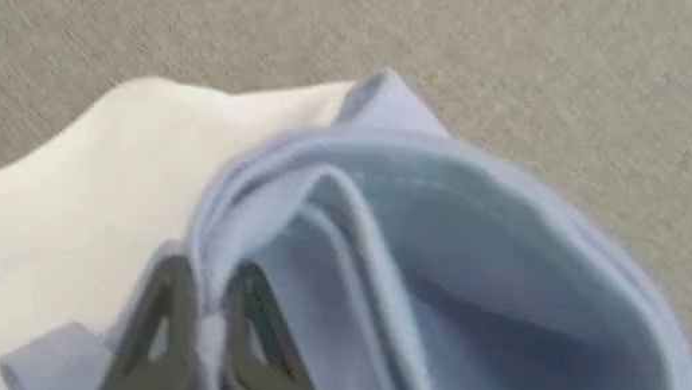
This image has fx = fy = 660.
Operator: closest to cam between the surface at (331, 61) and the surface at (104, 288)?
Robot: the surface at (104, 288)
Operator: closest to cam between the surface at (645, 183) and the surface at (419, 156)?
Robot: the surface at (419, 156)
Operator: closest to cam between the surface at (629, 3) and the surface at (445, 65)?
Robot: the surface at (445, 65)
